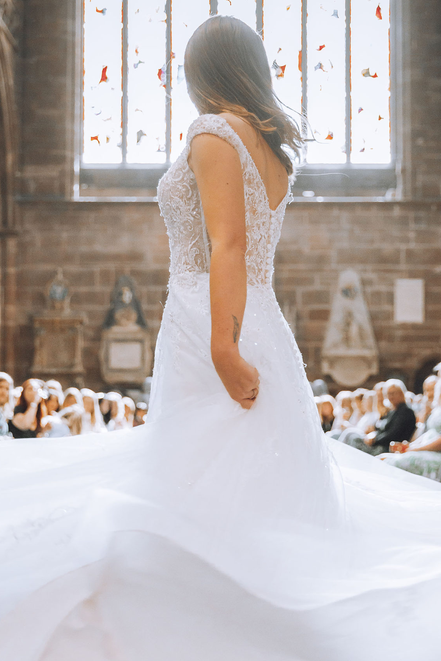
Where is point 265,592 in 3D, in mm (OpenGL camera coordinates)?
(81, -467, -1715)

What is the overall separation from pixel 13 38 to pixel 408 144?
23.1ft

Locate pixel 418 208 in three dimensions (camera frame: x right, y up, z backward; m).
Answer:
(3.45, 2.12, -16.97)

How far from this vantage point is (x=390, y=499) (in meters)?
2.16

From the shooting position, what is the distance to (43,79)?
56.2 feet

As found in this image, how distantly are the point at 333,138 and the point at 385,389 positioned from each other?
9312 millimetres

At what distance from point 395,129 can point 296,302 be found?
367cm

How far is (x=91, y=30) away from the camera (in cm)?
1759

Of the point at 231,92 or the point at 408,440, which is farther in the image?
the point at 408,440

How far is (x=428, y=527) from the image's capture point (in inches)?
80.9

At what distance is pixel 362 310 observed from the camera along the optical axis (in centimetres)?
1663

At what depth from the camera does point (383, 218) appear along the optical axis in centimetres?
1687

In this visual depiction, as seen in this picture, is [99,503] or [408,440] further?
[408,440]

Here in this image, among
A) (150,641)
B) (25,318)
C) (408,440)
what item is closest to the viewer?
(150,641)

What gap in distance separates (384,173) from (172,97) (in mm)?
4012

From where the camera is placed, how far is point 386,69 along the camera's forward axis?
17.6 metres

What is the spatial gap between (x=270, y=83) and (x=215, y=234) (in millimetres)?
378

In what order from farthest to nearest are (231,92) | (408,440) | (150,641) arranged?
(408,440) → (231,92) → (150,641)

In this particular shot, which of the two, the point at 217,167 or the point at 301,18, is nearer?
the point at 217,167

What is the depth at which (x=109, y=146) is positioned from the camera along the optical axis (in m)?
17.5

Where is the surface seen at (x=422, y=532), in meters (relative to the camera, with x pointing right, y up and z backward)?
(0.43, -0.43, -2.03)

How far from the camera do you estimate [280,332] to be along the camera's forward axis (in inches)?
80.7

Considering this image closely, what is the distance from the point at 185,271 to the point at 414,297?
15200mm
